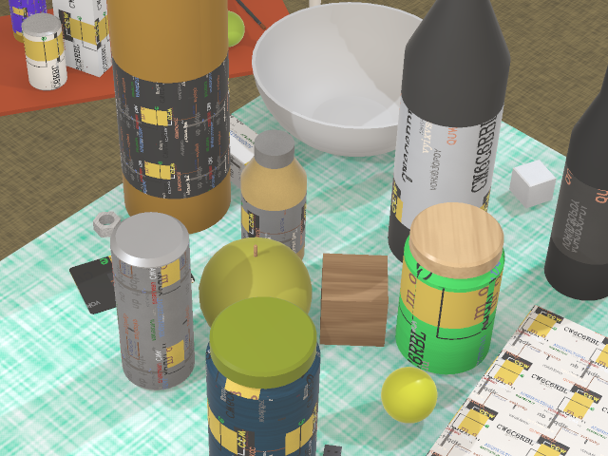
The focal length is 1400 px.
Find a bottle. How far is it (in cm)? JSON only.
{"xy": [275, 192], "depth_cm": 104.6}
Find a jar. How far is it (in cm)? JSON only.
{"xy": [262, 380], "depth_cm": 83.7}
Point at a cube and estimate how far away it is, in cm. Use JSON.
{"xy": [353, 299], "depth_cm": 101.8}
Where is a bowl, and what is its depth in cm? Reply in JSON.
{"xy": [336, 75], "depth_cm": 126.7}
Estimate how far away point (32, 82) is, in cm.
242.0
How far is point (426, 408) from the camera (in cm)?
97.6
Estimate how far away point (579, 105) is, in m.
2.45
